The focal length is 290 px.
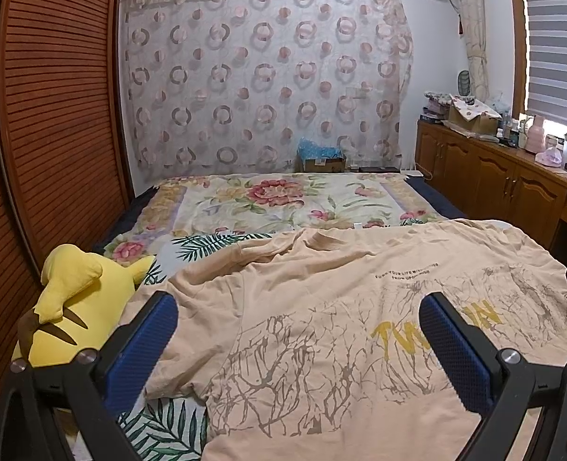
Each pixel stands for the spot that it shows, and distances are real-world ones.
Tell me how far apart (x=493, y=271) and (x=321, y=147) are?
187.3 centimetres

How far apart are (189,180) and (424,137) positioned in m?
1.814

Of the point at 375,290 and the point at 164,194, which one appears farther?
the point at 164,194

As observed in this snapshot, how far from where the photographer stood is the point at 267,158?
2135mm

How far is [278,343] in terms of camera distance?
0.273 m

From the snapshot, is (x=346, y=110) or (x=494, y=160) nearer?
(x=494, y=160)

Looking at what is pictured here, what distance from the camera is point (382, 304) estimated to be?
31.7cm

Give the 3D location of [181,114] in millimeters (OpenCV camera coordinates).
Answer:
(-768, -838, 1921)

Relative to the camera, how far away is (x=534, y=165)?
0.992 m

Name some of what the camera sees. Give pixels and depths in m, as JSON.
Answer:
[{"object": "yellow plush toy", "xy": [76, 307], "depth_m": 0.430}, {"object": "sleeve", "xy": [180, 368], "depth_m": 0.232}]

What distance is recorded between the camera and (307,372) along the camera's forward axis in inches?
9.64

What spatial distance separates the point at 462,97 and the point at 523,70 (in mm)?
576

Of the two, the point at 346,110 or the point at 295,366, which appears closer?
the point at 295,366

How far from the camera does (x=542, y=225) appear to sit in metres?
0.971

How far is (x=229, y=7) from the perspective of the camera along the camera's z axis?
5.177ft

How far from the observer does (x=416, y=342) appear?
26.3cm

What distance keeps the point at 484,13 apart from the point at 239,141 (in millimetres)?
2216

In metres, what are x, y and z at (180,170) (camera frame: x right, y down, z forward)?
(-0.808, -0.456, 2.116)
